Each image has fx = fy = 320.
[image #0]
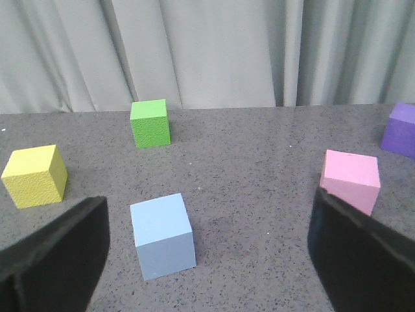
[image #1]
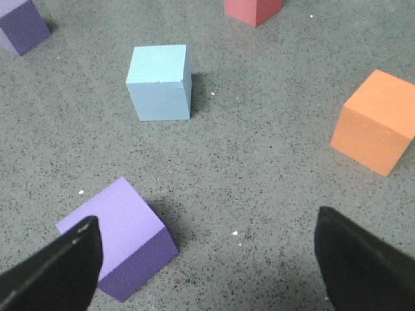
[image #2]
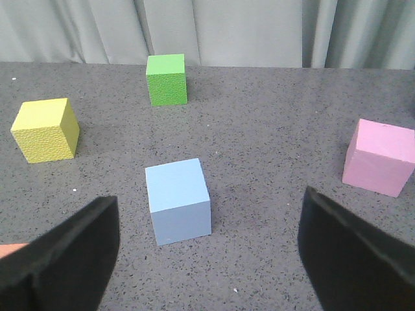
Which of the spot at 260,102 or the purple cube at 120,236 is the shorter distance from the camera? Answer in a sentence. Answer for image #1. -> Weighing the spot at 260,102 against the purple cube at 120,236 for camera distance, the nearer is the purple cube at 120,236.
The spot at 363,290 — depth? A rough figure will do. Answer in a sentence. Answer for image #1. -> The camera sees the spot at 363,290 at a depth of 85 mm.
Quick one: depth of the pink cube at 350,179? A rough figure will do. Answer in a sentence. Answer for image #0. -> The distance from the camera to the pink cube at 350,179 is 387 mm.
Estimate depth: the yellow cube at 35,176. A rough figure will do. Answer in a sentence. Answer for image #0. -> Looking through the camera, the yellow cube at 35,176 is about 430 mm away.
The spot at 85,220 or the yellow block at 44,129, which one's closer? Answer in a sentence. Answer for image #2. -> Between the yellow block at 44,129 and the spot at 85,220, the one more in the foreground is the spot at 85,220.
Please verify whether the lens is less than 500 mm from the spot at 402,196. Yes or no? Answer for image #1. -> Yes
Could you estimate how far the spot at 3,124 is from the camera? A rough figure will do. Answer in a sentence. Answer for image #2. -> The depth at the spot at 3,124 is 509 mm.
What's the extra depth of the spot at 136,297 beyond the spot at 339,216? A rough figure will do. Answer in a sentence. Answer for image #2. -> The depth gap between the spot at 339,216 and the farther spot at 136,297 is 218 mm.
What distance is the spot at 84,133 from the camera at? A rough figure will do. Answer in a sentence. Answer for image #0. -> The spot at 84,133 appears at a camera distance of 614 mm.
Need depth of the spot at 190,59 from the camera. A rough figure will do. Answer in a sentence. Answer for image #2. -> The camera is separated from the spot at 190,59 by 620 mm.
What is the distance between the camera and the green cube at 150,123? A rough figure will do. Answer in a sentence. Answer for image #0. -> Looking through the camera, the green cube at 150,123 is about 537 mm away.
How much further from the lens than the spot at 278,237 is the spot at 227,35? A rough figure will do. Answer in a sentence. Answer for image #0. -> The difference in camera distance, the spot at 227,35 minus the spot at 278,237, is 191 mm.
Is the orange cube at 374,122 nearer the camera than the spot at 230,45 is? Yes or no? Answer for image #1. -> Yes
